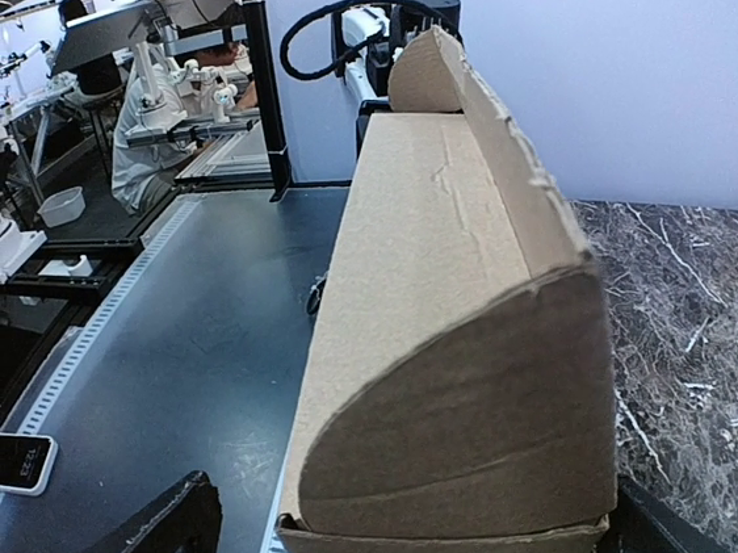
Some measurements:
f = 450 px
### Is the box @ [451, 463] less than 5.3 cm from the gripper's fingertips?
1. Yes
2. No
1. Yes

